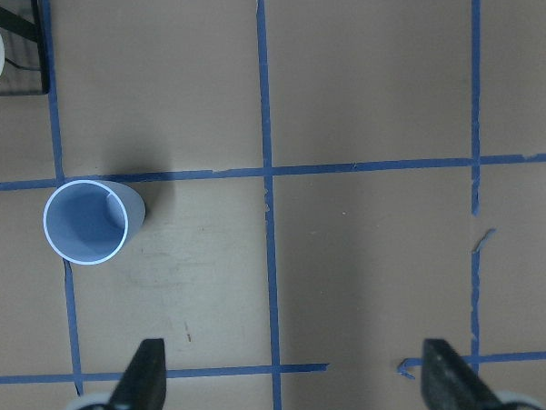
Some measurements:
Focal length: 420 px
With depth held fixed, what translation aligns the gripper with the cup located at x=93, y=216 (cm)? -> left 20.1; up 0.0
